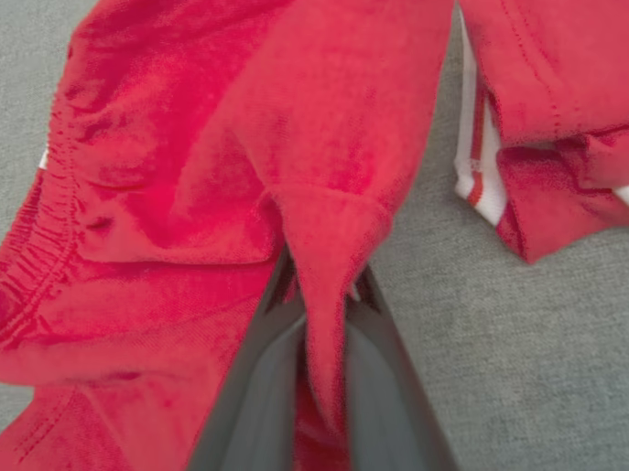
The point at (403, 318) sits 149 mm from the camera.
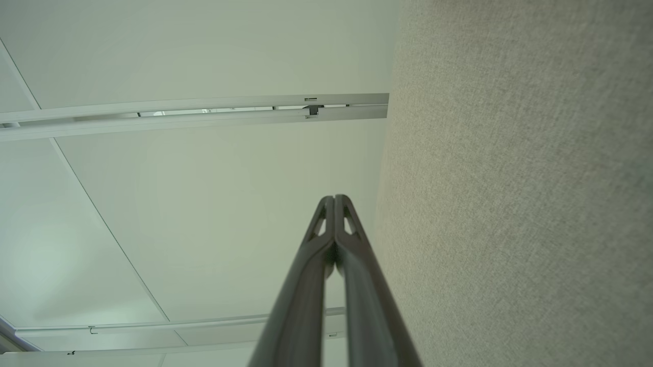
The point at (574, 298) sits 120 mm from the camera.
